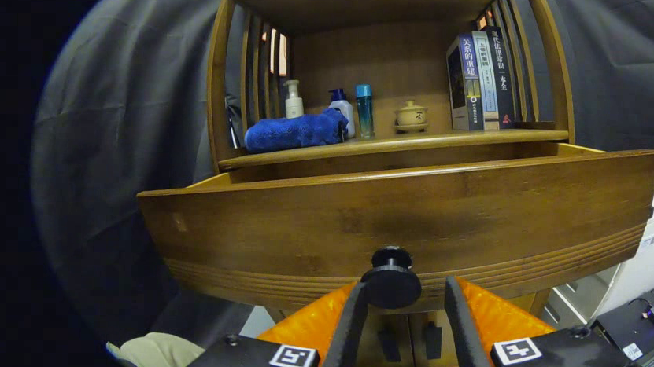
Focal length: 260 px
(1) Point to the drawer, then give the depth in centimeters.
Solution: [396, 222], 15.0 centimetres
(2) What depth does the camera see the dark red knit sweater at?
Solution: I don't see the dark red knit sweater anywhere in the frame.
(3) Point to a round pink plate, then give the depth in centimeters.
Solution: I don't see any round pink plate in this image.
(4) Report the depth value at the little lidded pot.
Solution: 51.4 centimetres
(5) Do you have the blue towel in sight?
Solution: yes
